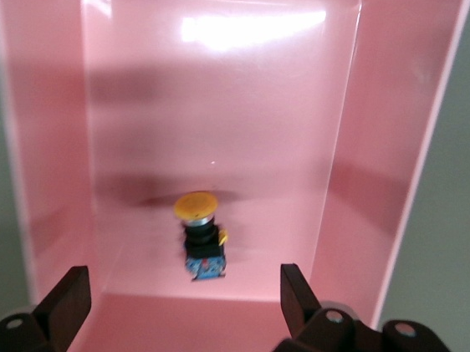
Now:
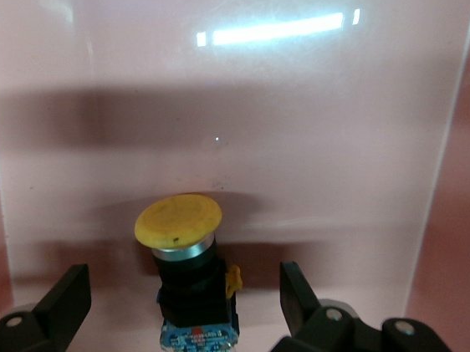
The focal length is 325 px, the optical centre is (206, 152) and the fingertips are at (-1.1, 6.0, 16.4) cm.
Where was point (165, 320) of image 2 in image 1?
[188, 256]
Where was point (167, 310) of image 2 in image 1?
[189, 250]
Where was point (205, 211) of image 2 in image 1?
[209, 201]
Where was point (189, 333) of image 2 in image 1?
[201, 262]
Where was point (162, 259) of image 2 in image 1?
[187, 225]
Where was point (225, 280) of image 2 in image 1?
[218, 236]
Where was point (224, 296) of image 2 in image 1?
[218, 243]
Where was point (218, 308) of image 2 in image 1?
[215, 248]
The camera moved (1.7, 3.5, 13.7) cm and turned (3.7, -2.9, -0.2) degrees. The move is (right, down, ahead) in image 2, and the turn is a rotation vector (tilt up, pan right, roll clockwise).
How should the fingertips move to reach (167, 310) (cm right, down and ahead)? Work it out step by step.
Match in image 1: (189, 250)
Lens distortion: small
Without the rotation = (189, 250) rotated by (-3.7, 2.9, 0.2) degrees = (205, 273)
Disparity in x = 205 - 167 = 38 px
Pixels from centre = 205 - 206 = -1 px
Depth = (focal length · move right - pixels from centre · move ahead) / disparity = (325 · 1.7 - (-1) · 13.7) / 38 = (552.5 - (-13.7)) / 38 = 566.2 / 38 = 14.9 cm
Right of the camera = (x - centre x) · depth / focal length = (167 - 206) · 14.9 / 325 = -1.8 cm
Down from the camera = (y - centre y) · depth / focal length = (310 - 152) · 14.9 / 325 = 7.2 cm
From the fingertips = (right, down, depth) - fingertips = (-1.8, 7.2, 14.9) - (-1.1, 6.0, 16.4) = (-0.7, 1.2, -1.5) cm
Between the fingers? maybe
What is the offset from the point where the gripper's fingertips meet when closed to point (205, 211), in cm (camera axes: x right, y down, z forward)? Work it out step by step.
Match in image 1: (209, 201)
Lens distortion: small
Without the rotation = (209, 201) rotated by (-3.7, 2.9, 0.2) degrees = (225, 223)
Disparity in x = 225 - 205 = 20 px
Pixels from centre = 225 - 206 = 19 px
Depth = (focal length · move right - pixels from centre · move ahead) / disparity = (325 · 1.7 - 19 · 13.7) / 20 = (552.5 - 260.3) / 20 = 292.2 / 20 = 14.6 cm
Right of the camera = (x - centre x) · depth / focal length = (205 - 206) · 14.6 / 325 = 0.0 cm
Down from the camera = (y - centre y) · depth / focal length = (211 - 152) · 14.6 / 325 = 2.7 cm
From the fingertips = (right, down, depth) - fingertips = (0.0, 2.7, 14.6) - (-1.1, 6.0, 16.4) = (1.1, -3.3, -1.8) cm
Between the fingers? no
